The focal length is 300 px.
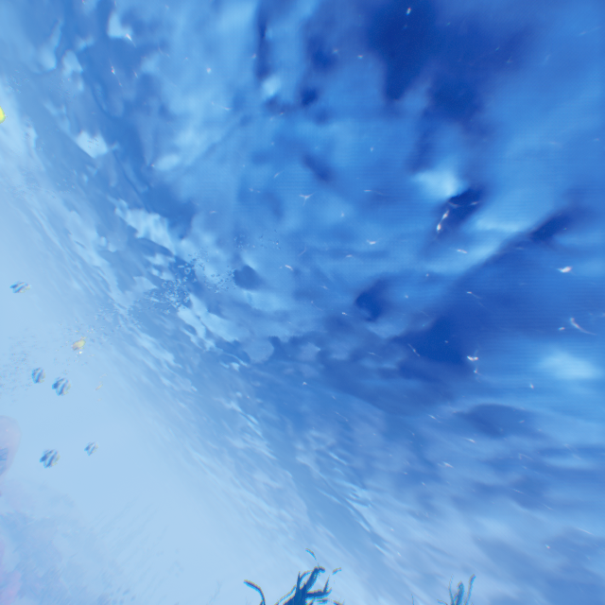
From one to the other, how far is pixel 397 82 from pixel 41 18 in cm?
1475

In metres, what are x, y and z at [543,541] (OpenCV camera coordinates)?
(7.41, 7.35, 9.31)

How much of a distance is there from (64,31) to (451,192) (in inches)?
588

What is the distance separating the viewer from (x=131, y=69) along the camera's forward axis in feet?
32.8

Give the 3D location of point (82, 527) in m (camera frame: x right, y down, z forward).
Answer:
(-23.48, 24.08, 32.31)

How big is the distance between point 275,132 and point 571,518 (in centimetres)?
1316

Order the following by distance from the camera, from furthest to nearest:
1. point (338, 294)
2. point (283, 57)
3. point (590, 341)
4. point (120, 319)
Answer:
point (120, 319) → point (338, 294) → point (283, 57) → point (590, 341)

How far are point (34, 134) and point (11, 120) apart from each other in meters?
2.82

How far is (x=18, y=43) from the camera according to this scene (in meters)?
13.5

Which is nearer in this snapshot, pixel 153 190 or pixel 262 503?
pixel 153 190

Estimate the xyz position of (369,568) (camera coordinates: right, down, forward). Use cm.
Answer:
(421, 1682, 1912)

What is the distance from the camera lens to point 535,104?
4.87 m

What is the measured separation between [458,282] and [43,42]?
18158 mm

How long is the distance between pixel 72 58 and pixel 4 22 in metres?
5.45

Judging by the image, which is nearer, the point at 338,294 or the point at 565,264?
the point at 565,264

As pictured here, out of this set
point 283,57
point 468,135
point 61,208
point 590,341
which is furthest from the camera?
point 61,208

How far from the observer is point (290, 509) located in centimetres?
2277

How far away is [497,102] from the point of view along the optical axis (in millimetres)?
5125

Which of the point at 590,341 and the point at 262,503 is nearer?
the point at 590,341

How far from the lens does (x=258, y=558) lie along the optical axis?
42.3m

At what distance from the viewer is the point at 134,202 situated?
14.2 m

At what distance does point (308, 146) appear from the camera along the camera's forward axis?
7.57 meters

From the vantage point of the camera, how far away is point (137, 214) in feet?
47.9
